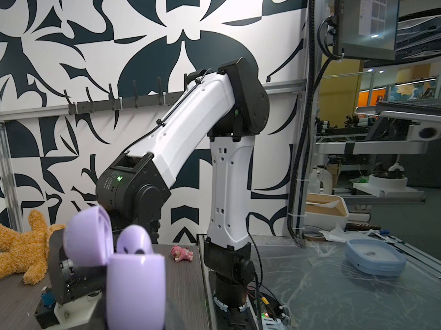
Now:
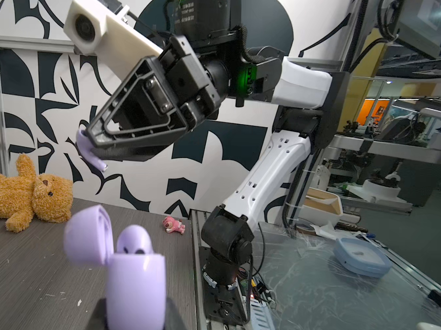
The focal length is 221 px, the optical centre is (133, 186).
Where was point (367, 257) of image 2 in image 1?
[379, 256]
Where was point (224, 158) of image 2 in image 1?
hidden
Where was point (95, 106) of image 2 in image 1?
[93, 155]
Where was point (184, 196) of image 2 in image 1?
[189, 223]
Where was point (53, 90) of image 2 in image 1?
[55, 148]
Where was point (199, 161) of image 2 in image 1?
[196, 187]
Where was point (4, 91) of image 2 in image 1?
[13, 155]
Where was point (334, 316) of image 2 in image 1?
[352, 323]
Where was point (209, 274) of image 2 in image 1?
[219, 298]
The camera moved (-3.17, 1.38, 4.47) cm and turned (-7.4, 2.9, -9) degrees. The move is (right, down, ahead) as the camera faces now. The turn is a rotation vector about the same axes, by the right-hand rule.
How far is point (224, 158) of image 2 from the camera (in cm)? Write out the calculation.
In image 1: hidden, so can't triangulate
Depth ≈ 69.4 cm
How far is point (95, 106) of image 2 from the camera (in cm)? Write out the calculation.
In image 1: (93, 155)
Lens distortion: small, but non-square pixels can throw off triangulation
Depth ≈ 72.8 cm
